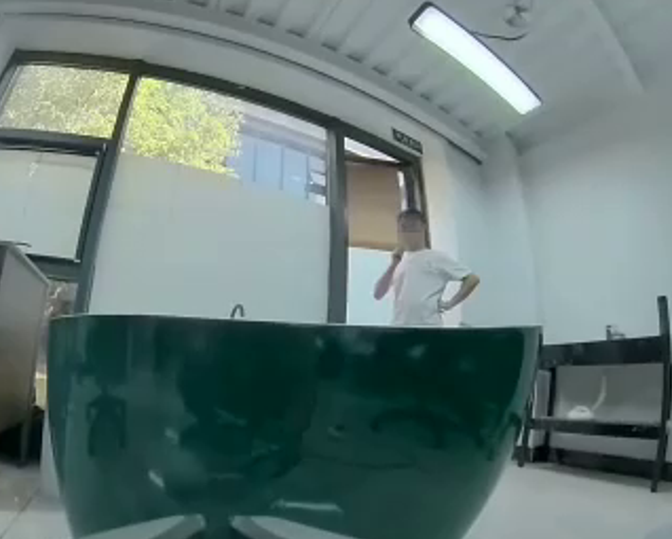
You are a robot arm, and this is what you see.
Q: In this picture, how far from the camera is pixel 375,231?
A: 407.4 cm.
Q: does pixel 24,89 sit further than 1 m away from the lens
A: yes
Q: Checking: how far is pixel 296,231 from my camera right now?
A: Roughly 322.4 cm.
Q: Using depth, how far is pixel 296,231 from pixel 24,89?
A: I'd say 309.3 cm.
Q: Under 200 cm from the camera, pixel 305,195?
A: no
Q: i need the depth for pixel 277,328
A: Somewhere near 57.1 cm.
